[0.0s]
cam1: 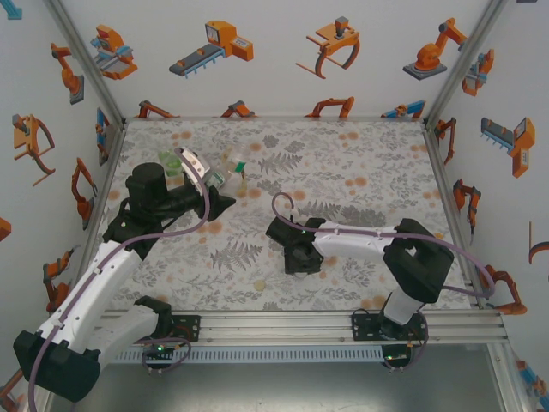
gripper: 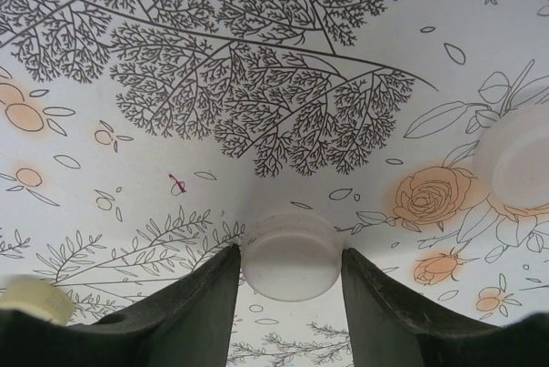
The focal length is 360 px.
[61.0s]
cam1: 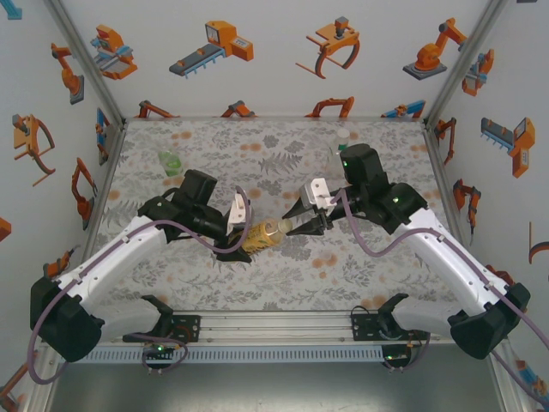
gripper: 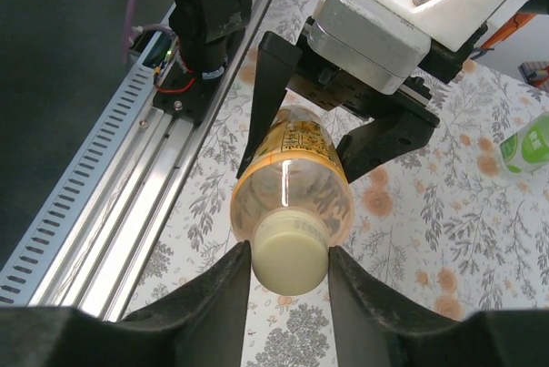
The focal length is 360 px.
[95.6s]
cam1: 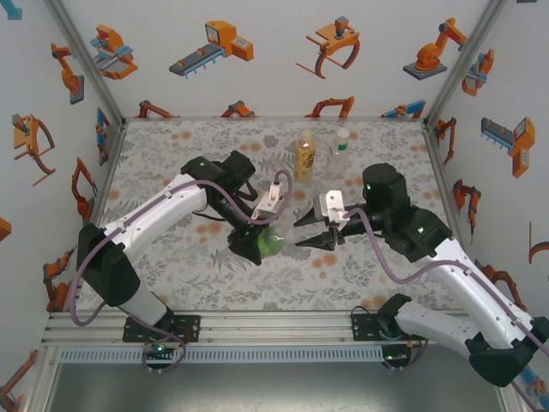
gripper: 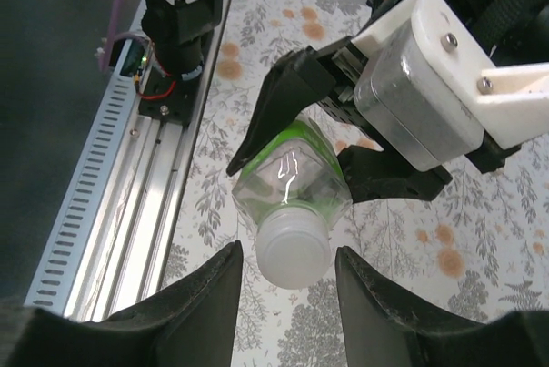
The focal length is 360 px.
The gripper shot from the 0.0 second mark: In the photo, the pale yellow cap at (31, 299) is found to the left of the gripper.
